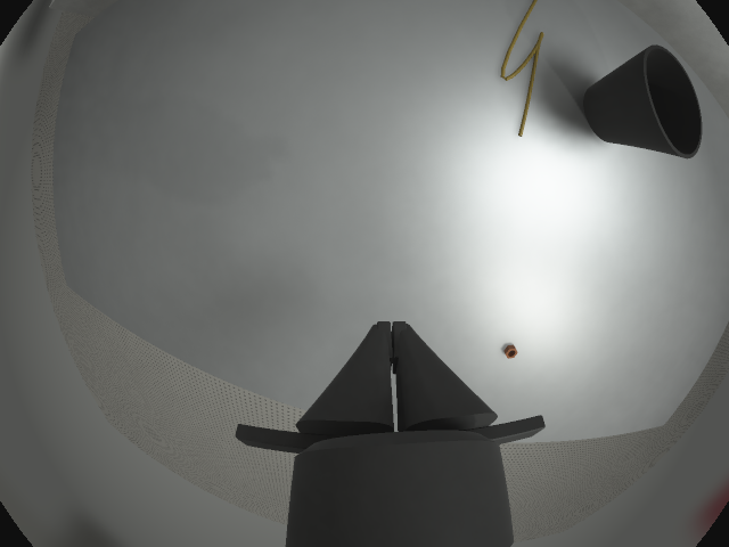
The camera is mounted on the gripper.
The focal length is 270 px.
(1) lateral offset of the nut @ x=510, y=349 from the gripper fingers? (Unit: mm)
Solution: Right 139 mm
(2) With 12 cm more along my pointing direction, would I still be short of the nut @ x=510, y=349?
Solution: No
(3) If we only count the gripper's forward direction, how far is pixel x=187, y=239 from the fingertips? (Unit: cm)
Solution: Roughly 14.4 cm
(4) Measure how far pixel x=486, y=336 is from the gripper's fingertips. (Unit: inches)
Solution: Roughly 6.8 in
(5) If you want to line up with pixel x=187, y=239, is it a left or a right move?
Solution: Left
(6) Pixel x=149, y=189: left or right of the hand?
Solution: Left
